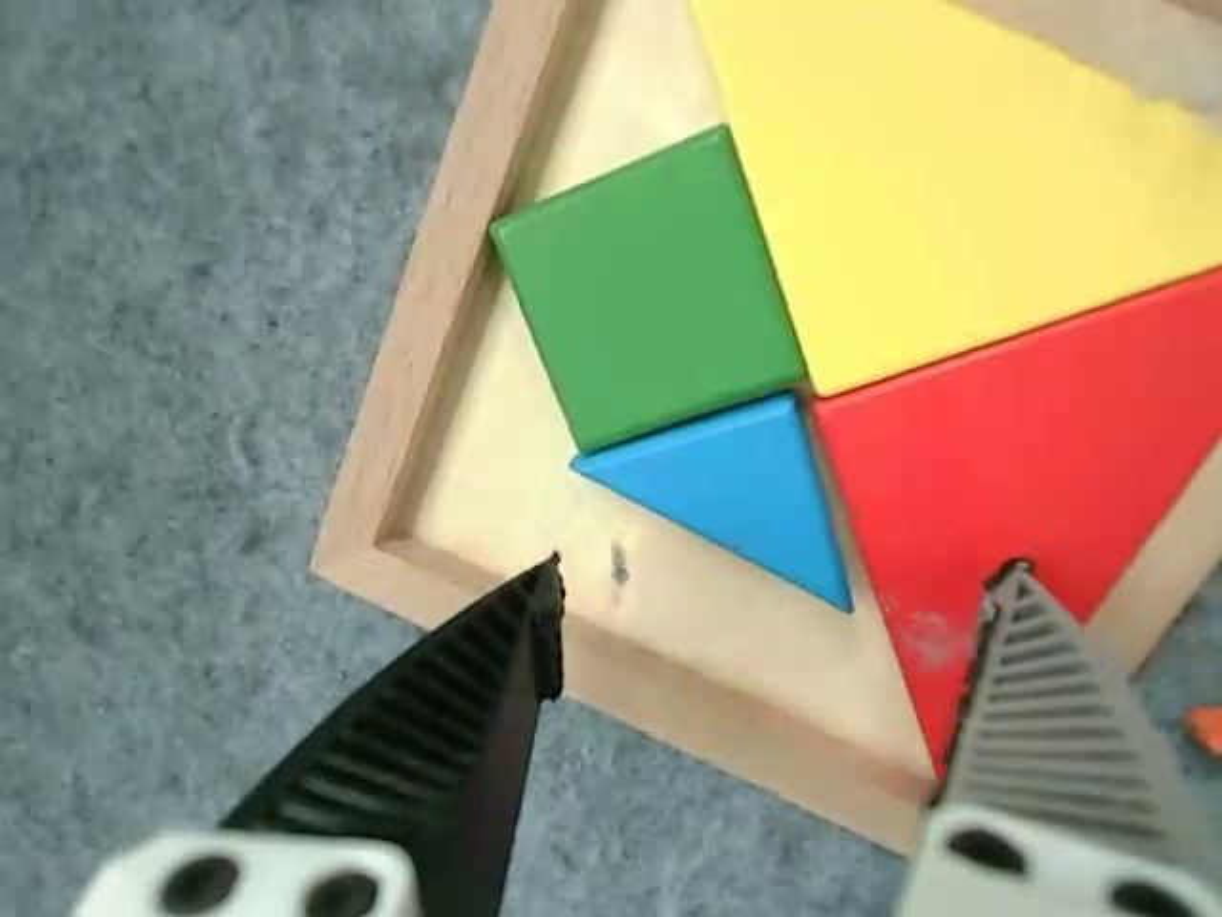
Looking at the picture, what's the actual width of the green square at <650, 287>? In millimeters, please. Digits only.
35
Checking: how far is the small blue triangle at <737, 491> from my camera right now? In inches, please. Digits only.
5.0
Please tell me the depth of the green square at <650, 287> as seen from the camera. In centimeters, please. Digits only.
11.9
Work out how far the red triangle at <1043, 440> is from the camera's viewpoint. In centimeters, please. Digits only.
11.7
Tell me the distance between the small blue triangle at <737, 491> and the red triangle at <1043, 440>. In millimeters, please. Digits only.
41
